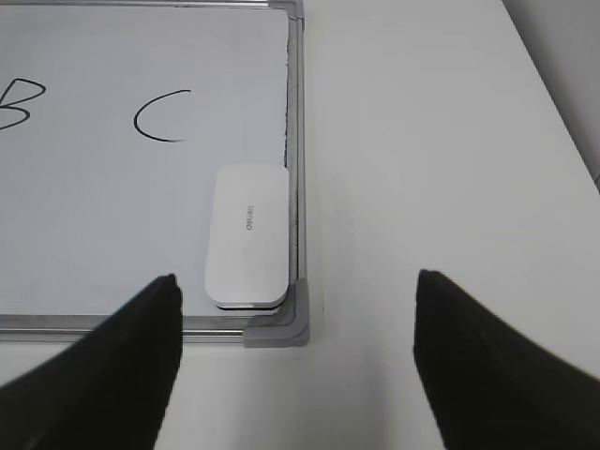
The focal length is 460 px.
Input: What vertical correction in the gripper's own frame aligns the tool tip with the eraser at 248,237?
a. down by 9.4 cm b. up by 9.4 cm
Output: a.
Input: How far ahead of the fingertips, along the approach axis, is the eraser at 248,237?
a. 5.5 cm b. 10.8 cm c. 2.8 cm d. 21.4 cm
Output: d.
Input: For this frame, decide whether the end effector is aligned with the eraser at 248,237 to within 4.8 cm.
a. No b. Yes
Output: a.
